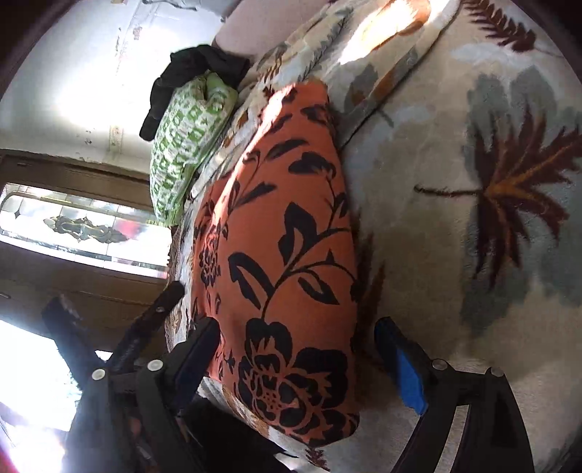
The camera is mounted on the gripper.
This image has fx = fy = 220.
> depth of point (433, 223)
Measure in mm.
~104 millimeters
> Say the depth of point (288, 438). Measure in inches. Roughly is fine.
~7 inches
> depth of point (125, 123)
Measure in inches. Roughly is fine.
~29 inches
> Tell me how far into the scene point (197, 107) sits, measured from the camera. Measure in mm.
~414 millimeters
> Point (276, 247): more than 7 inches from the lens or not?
no
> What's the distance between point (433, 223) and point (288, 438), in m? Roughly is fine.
~0.22 meters
